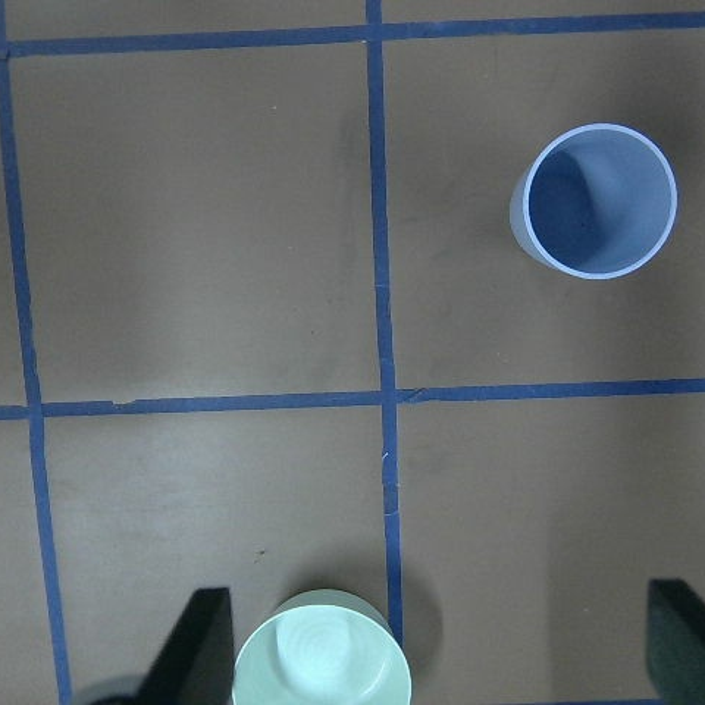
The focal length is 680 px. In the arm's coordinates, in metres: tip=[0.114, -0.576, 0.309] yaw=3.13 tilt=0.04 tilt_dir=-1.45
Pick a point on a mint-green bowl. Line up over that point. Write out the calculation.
Mint-green bowl: at (325, 652)
Where the gripper would land: (406, 403)
Offset right in the picture ≈ -0.062 m
Offset up in the picture ≈ -0.183 m
Picture right, in the arm's axes = (cos(yaw), sin(yaw)) = (cos(3.13), sin(3.13)) = (-1.000, 0.012)
Picture up, in the arm's axes = (-sin(yaw), cos(yaw)) = (-0.012, -1.000)
Move = offset right · picture right + offset up · picture up = -0.062 · (-1.000, 0.012) + (-0.183) · (-0.012, -1.000) = (0.064, 0.182) m
Goal = tip + move = (0.114, -0.576) + (0.064, 0.182) = (0.178, -0.394) m
Length of the move = √(0.064² + 0.182²) = 0.193 m
Lined up already (within 0.02 m)? 0.193 ≥ 0.02, so no
